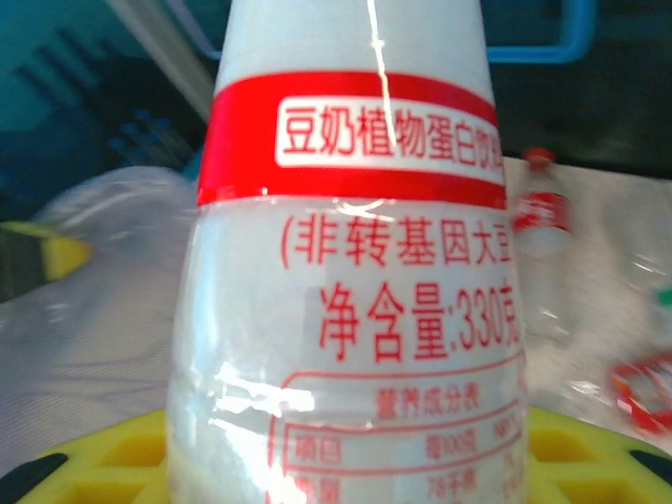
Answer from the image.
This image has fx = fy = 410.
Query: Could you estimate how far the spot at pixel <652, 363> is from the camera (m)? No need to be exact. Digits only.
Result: 0.33
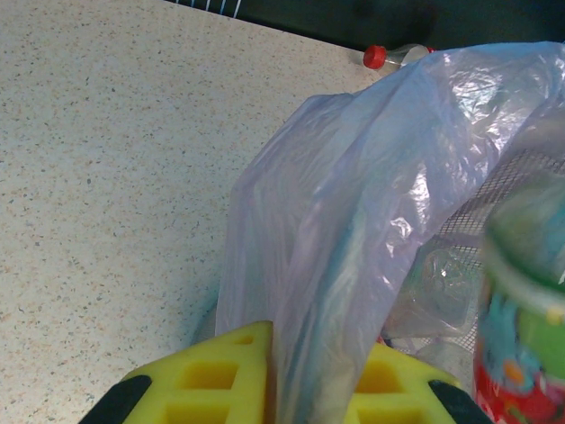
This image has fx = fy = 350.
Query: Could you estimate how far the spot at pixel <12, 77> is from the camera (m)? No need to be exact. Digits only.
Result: 0.33
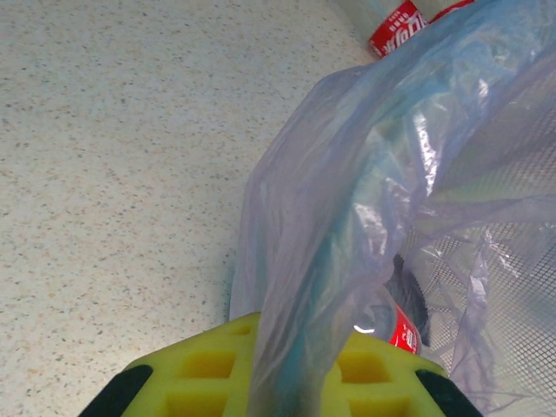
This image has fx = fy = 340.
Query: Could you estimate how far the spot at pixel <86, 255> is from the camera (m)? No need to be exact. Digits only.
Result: 0.30
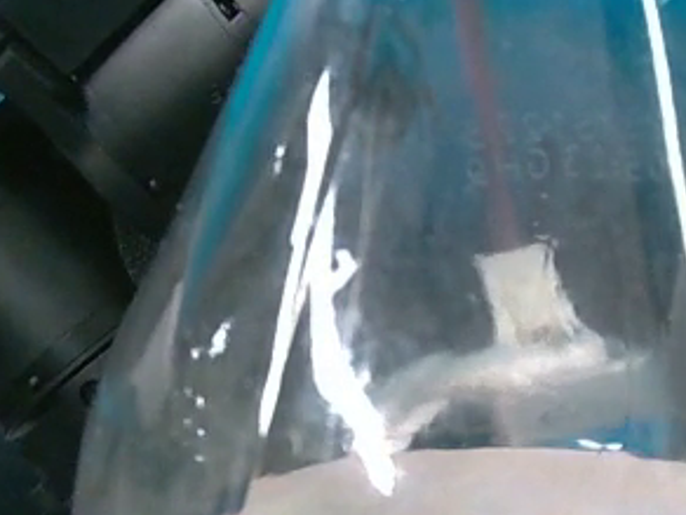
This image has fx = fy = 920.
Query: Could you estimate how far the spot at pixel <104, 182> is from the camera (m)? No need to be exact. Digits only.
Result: 0.19
